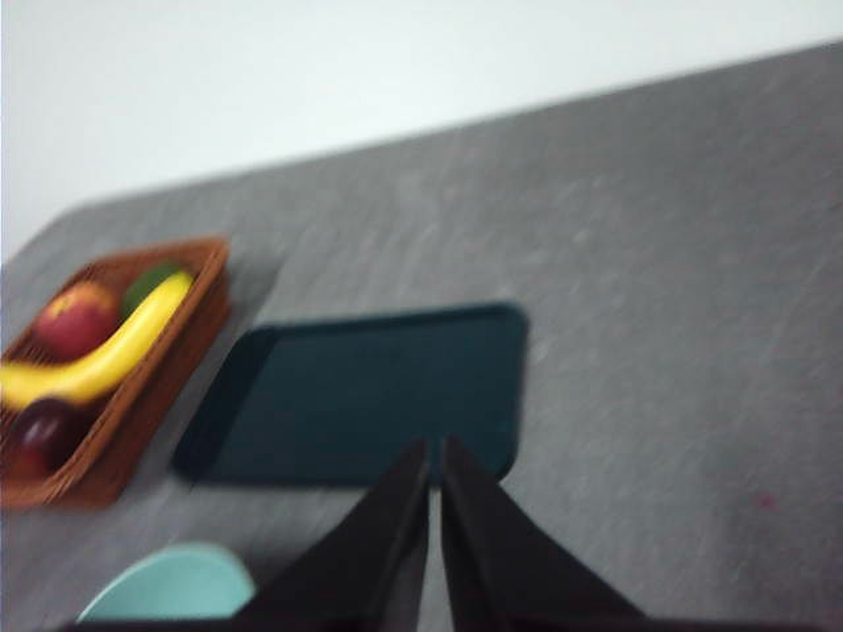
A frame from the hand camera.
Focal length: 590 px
Would the centre of the photo get closer to the brown wicker basket at (x=117, y=440) if the brown wicker basket at (x=117, y=440) were nudged slightly leftward? Return JSON.

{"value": "no"}

A person stands in front of the camera, facing it. Which of their hands, right or left, is farther from the teal bowl at (x=175, y=583)? Return JSON.

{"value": "left"}

